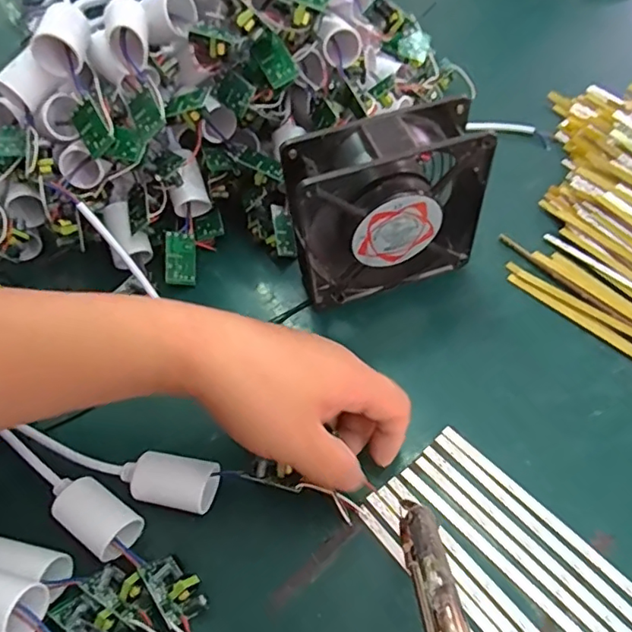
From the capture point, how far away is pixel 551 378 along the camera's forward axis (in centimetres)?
35.1

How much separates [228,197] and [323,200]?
0.462ft

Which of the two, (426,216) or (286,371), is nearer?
(286,371)

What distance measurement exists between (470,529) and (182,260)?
0.272 metres

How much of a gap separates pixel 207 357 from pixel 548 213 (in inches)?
11.98

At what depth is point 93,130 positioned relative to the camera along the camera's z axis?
37.0 centimetres

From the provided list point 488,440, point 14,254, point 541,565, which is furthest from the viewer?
point 14,254

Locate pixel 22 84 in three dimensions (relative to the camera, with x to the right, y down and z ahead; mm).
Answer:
(-194, -152, 388)

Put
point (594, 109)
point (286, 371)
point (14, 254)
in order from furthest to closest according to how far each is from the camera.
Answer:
point (594, 109) > point (14, 254) > point (286, 371)

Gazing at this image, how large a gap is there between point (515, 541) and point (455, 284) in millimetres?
182

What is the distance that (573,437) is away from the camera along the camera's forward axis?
0.328m

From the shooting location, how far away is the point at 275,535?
1.026 ft

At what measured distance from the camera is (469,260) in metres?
0.409

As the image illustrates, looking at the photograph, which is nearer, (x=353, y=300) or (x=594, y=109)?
(x=353, y=300)

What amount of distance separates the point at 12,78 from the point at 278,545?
1.132ft

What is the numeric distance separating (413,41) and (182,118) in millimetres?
235

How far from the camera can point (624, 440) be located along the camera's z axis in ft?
1.064

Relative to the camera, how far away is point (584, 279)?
0.386 m

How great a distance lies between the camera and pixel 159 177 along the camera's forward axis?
0.404 metres

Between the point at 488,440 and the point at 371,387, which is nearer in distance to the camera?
the point at 371,387

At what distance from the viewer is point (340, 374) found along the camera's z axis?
274mm

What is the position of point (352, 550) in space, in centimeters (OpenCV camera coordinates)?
(2.0, 13.2, 30.2)

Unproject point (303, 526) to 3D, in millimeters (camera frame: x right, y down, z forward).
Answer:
(-7, 122, 313)
